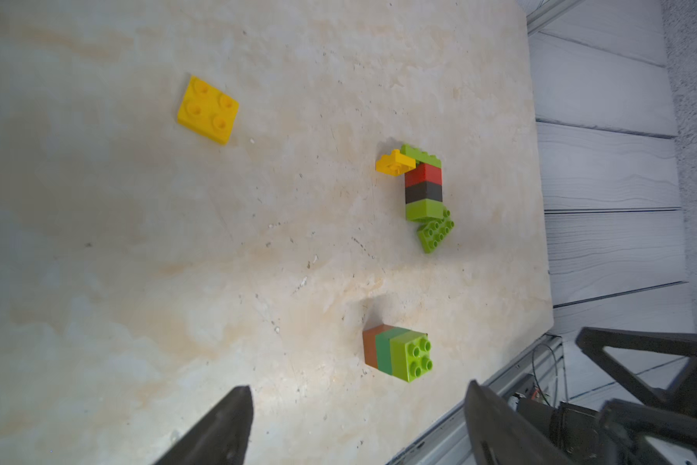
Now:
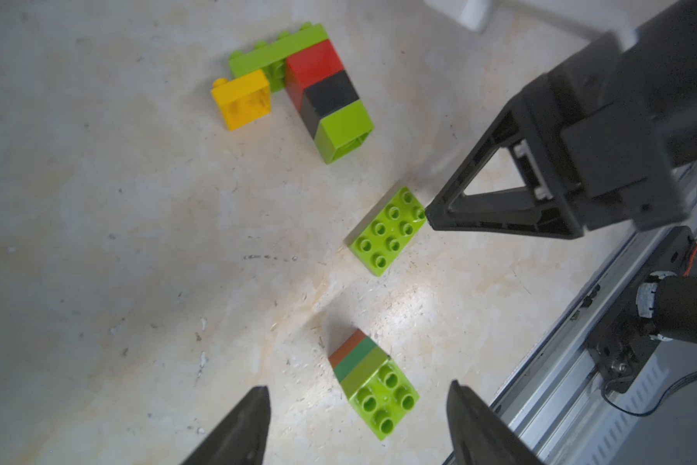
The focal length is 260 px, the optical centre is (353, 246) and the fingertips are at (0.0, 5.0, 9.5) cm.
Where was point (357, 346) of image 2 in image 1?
[389, 330]
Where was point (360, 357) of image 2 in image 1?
[395, 334]
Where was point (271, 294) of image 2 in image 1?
[353, 268]
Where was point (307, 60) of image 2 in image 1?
[432, 170]
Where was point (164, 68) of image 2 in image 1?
[364, 121]
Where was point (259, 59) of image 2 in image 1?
[415, 155]
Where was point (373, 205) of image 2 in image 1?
[416, 257]
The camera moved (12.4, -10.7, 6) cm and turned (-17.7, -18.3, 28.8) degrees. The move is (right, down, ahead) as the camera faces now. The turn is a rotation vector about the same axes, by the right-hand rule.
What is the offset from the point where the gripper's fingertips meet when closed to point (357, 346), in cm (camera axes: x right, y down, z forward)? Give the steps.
Match in image 1: (389, 330)
Lens distortion: small
With the camera's turn undone = (389, 330) rotated by (17.7, 18.3, -28.8) degrees = (495, 203)
Shift in y = 203 − 346 = -143 px
Pixels from centre = 203 − 246 = -43 px
Depth = (focal length × move down − pixels from centre × move ahead) / shift = (260 × (-10.7) − (-43) × 6) / (-143) = (-2782 − (-258)) / (-143) = -2524 / (-143) = 17.7 cm
Right of the camera ≈ 0.3 cm
Down from the camera ≈ 6.3 cm
From the fingertips = (right, down, depth) − fingertips = (0.3, 6.3, 17.7) − (0.0, 5.0, 9.5) = (0.3, 1.3, 8.2) cm
Between the fingers? no
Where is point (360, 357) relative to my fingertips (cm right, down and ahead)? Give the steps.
Match in image 1: (395, 334)
Lens distortion: small
With the camera's turn undone = (395, 334) rotated by (17.7, 18.3, -28.8) degrees = (503, 204)
Shift in y = 204 − 357 = -153 px
Pixels from centre = 204 − 246 = -42 px
Depth = (focal length × move down − pixels from centre × move ahead) / shift = (260 × (-10.7) − (-42) × 6) / (-153) = (-2782 − (-252)) / (-153) = -2530 / (-153) = 16.5 cm
Right of the camera ≈ 0.4 cm
Down from the camera ≈ 6.6 cm
From the fingertips = (right, down, depth) − fingertips = (0.4, 6.6, 16.5) − (0.0, 5.0, 9.5) = (0.4, 1.6, 7.0) cm
Between the fingers? no
